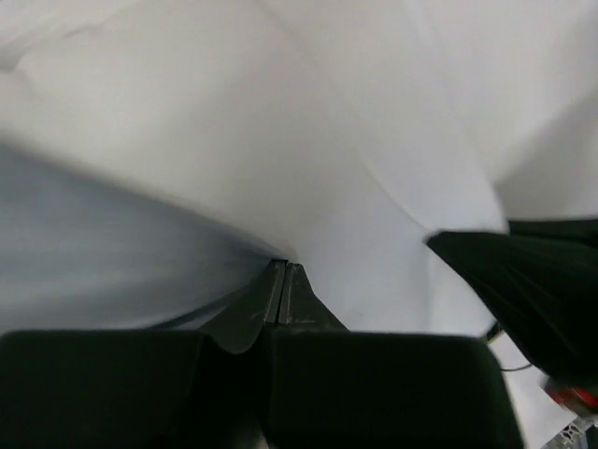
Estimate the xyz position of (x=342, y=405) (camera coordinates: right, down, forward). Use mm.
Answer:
(4, 15, 30)

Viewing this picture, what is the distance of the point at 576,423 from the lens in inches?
28.75

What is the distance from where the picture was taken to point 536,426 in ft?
2.22

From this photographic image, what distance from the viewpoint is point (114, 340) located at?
3.4 cm

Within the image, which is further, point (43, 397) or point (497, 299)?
point (497, 299)

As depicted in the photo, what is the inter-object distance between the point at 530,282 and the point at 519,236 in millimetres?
21

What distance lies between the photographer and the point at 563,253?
0.492 ft

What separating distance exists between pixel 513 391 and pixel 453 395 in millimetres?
717

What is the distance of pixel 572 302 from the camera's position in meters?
0.15

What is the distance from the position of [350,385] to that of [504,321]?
17.8cm

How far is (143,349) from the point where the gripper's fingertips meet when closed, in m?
0.12

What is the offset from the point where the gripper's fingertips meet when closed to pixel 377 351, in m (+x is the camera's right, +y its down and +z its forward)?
(0.013, -0.006, -0.116)

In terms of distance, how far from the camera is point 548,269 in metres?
0.16

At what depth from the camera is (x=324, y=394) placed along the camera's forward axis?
0.101 feet

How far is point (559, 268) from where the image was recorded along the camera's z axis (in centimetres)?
15.2

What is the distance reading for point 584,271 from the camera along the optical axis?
0.14 m

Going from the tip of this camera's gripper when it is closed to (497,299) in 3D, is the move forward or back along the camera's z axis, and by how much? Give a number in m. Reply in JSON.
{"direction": "forward", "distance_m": 0.030}

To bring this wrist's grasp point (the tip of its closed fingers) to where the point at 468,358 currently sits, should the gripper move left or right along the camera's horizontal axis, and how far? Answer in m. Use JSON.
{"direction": "right", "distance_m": 0.021}

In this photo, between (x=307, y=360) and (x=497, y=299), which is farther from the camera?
(x=497, y=299)

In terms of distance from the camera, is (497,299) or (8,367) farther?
(497,299)

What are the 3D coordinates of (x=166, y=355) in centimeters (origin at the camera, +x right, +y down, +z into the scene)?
(-1.2, 1.1, 3.3)

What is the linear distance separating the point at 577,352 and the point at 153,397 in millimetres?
180

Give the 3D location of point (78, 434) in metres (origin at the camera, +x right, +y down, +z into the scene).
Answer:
(-0.017, 0.016, 0.029)

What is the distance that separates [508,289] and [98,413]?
18.6 cm

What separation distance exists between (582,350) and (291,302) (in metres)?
0.13
